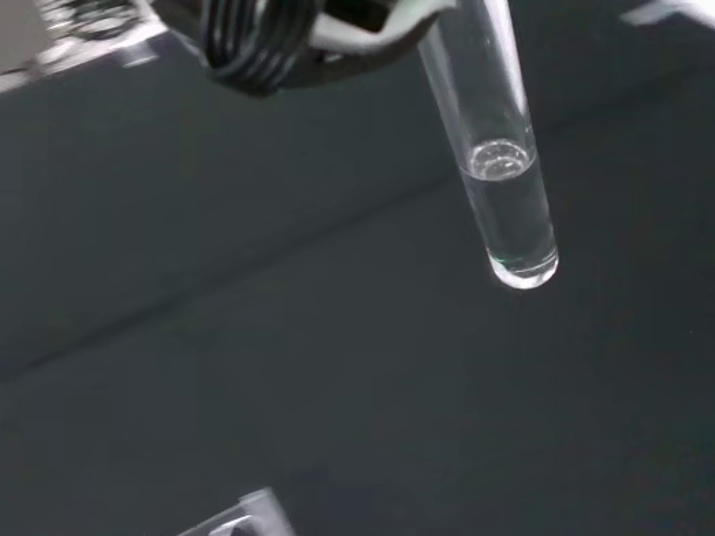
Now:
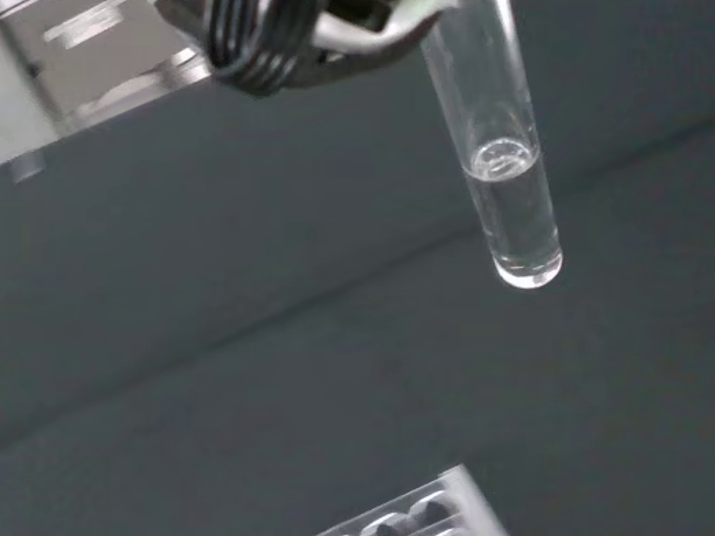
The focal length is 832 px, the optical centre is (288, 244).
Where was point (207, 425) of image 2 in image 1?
[17, 450]
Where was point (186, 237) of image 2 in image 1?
[12, 246]
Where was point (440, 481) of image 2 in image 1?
[243, 506]
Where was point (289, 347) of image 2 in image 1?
[113, 364]
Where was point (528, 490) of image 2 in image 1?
[344, 508]
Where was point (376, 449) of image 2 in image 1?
[195, 470]
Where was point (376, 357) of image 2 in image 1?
[203, 373]
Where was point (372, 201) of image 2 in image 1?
[210, 211]
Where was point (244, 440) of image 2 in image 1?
[56, 466]
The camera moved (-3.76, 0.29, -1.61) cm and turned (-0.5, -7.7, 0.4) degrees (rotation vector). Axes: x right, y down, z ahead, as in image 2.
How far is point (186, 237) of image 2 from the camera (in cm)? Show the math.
In image 1: (12, 246)
Lens distortion: small
With the camera's turn undone = (12, 246) rotated by (0.5, 7.7, -0.4) degrees = (132, 240)
Disparity in x = 132 - 186 = -54 px
Pixels from centre = 132 - 288 = -156 px
Depth = (focal length × move right - pixels from centre × move ahead) / disparity = (832 × (-3.76) - (-156) × (-1.61)) / (-54) = (-3128.32 - 251.16) / (-54) = -3379.48 / (-54) = 62.6 cm
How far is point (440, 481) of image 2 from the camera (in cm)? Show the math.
In image 1: (243, 506)
Lens distortion: small
With the camera's turn undone = (243, 506) rotated by (0.5, 7.7, -0.4) degrees = (357, 498)
Disparity in x = 357 - 440 = -83 px
Pixels from centre = 357 - 288 = 69 px
Depth = (focal length × move right - pixels from centre × move ahead) / disparity = (832 × (-3.76) - 69 × (-1.61)) / (-83) = (-3128.32 - (-111.09)) / (-83) = -3017.23 / (-83) = 36.4 cm
